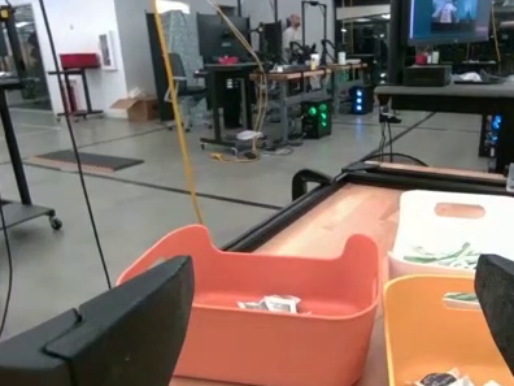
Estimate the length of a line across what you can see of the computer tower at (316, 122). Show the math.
True size ≈ 34.4 cm
Edges: (316, 102), (316, 138)
Apparent size = 138 − 102 = 36 px
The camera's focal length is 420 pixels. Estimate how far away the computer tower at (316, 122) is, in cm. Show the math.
Depth = focal length × true size / apparent size = 420 × 34.4 / 36 = 401.3 cm
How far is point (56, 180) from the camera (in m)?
3.251
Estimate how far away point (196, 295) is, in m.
0.429
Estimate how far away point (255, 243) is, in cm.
56.0
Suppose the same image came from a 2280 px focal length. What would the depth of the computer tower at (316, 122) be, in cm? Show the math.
Depth = focal length × true size / apparent size = 2280 × 34.4 / 36 = 2178.7 cm
